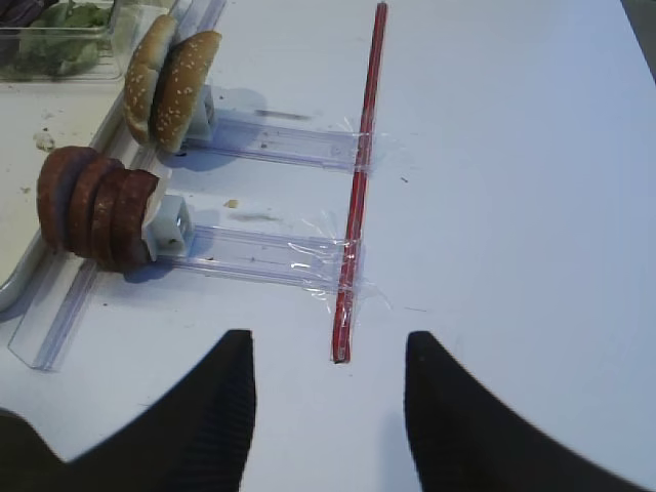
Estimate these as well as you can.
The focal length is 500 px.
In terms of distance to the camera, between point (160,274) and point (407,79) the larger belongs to point (407,79).
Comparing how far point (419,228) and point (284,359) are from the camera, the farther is point (419,228).
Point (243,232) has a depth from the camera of 345 mm.
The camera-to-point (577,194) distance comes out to 387 mm.
